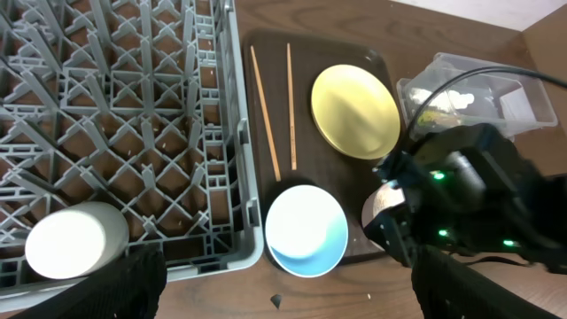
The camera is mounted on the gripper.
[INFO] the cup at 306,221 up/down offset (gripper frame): down 197 mm
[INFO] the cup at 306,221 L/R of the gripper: right
